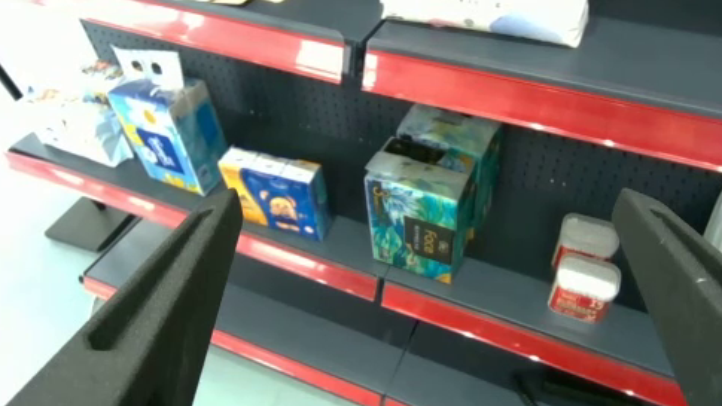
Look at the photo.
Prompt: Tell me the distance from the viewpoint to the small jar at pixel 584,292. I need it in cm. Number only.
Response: 65.8

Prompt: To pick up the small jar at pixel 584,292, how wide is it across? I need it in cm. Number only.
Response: 7.8

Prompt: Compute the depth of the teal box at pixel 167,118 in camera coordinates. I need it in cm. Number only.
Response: 73.2

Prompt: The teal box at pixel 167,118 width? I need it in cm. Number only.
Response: 14.5

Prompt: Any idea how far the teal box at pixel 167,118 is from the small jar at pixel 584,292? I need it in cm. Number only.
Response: 64.6

